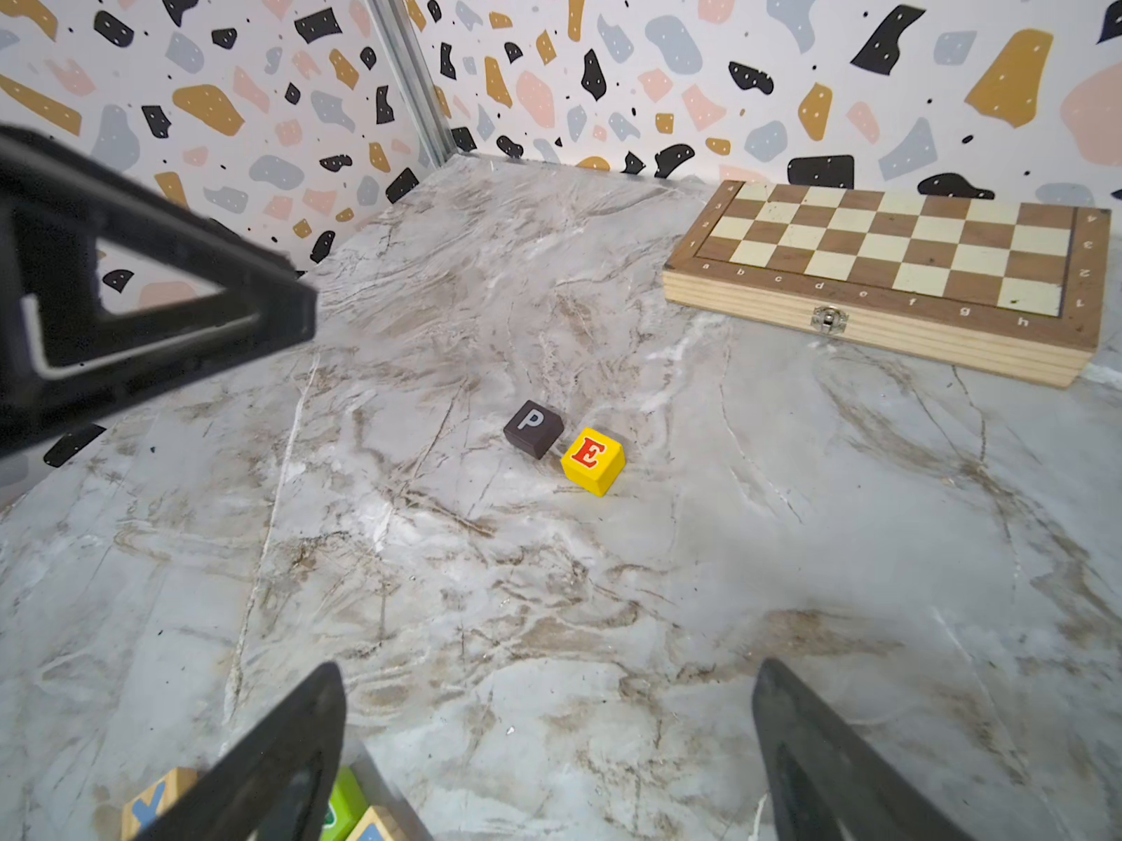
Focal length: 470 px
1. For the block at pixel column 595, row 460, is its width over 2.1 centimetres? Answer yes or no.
yes
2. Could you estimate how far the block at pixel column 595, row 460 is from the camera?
28.6 centimetres
